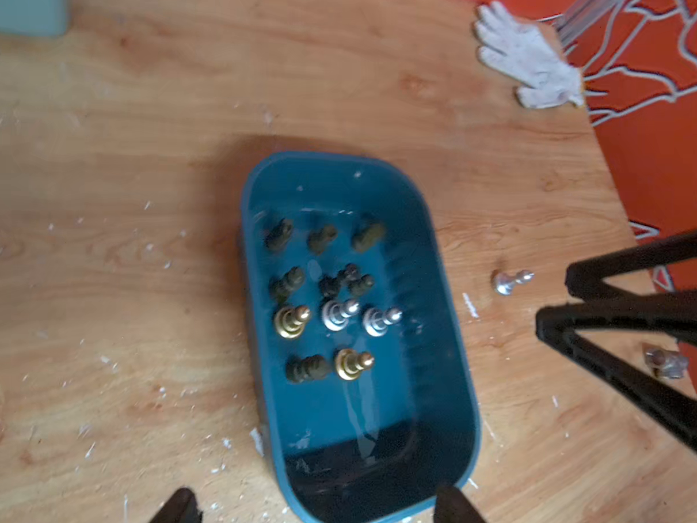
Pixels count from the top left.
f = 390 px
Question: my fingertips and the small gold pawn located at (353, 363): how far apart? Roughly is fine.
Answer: approximately 22 cm

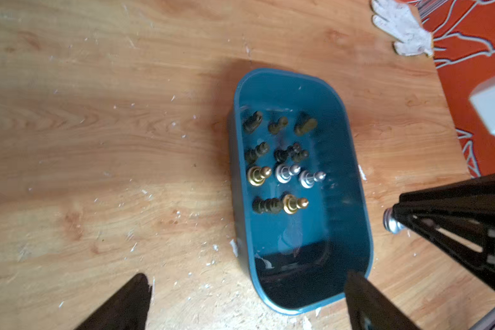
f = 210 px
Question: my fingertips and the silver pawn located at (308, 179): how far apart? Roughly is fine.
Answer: approximately 23 cm

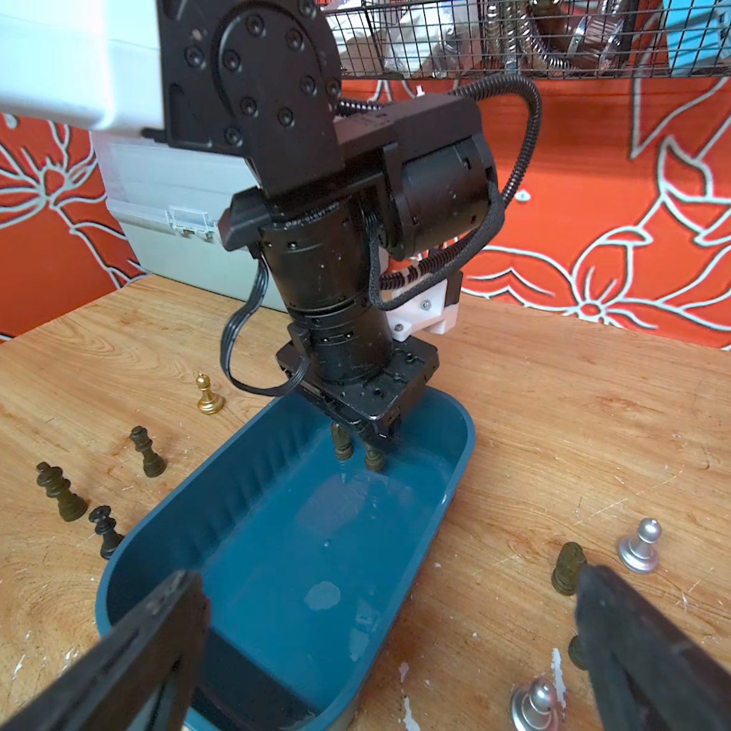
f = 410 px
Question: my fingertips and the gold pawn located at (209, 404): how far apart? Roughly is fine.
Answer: approximately 40 cm

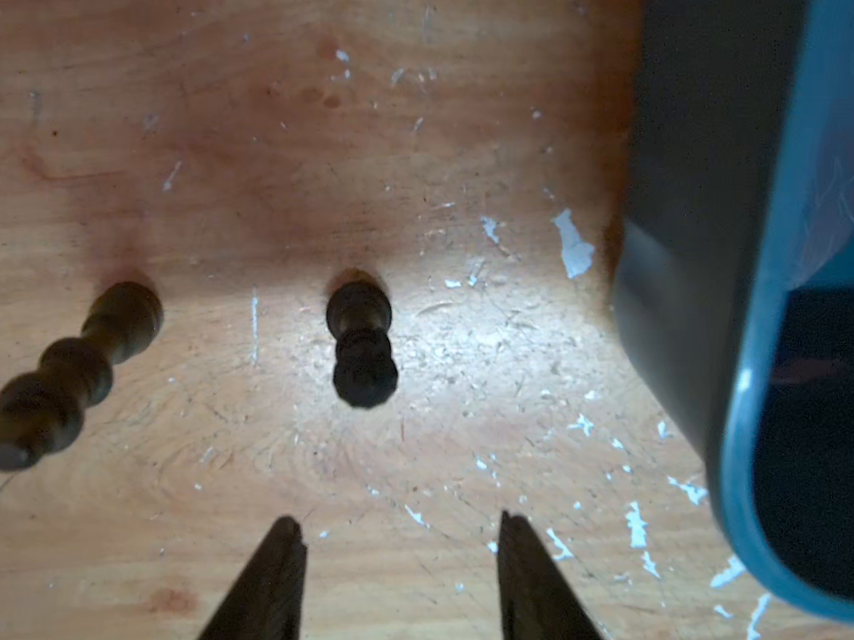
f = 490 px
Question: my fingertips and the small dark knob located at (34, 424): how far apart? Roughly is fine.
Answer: approximately 7 cm

